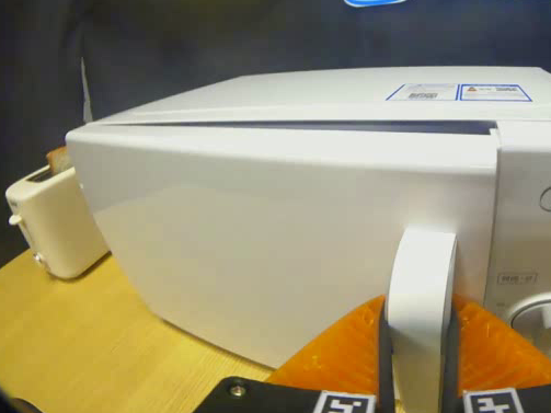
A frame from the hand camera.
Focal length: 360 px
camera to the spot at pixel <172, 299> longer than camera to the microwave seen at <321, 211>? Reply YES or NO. YES
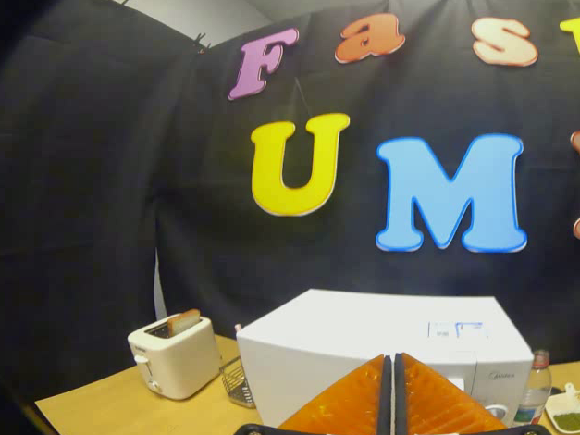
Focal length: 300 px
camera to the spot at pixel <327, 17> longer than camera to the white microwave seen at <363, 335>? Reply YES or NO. YES
